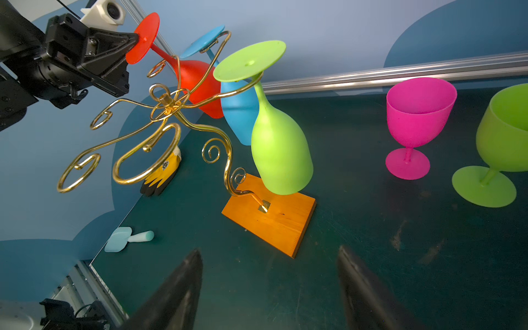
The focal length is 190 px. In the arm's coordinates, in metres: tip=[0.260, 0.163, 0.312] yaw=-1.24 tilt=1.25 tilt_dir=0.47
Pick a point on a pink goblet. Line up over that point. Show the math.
Pink goblet: pixel (420, 100)
Spot straight below the gripper: (335, 312)
Error right in the picture: about 0.223 m
Error up in the picture: about 0.249 m
Picture right, in the arm's axes = (cos(yaw), sin(yaw)) = (cos(-1.24), sin(-1.24)) = (0.325, -0.946)
Picture up, in the arm's axes = (-sin(yaw), cos(yaw)) = (0.946, 0.325)
Move = error right * picture right + error up * picture up = 0.223 * (0.325, -0.946) + 0.249 * (0.946, 0.325) = (0.308, -0.130) m
Goal = tip + move = (0.260, 0.163) + (0.308, -0.130) = (0.568, 0.033) m
Distance to move = sqrt(0.308^2 + (-0.130)^2) = 0.334 m
Lined up before the move (within 0.02 m)? 0.334 >= 0.02, so no
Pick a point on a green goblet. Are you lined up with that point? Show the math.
Green goblet: pixel (481, 183)
Spot straight below the gripper: (335, 312)
Error right in the picture: about 0.286 m
Error up in the picture: about 0.151 m
Picture right, in the arm's axes = (cos(yaw), sin(yaw)) = (cos(-1.24), sin(-1.24)) = (0.325, -0.946)
Picture up, in the arm's axes = (-sin(yaw), cos(yaw)) = (0.946, 0.325)
Move = error right * picture right + error up * picture up = 0.286 * (0.325, -0.946) + 0.151 * (0.946, 0.325) = (0.236, -0.221) m
Goal = tip + move = (0.260, 0.163) + (0.236, -0.221) = (0.496, -0.058) m
Distance to move = sqrt(0.236^2 + (-0.221)^2) = 0.323 m
Lined up (within 0.02 m)? 0.323 >= 0.02, so no
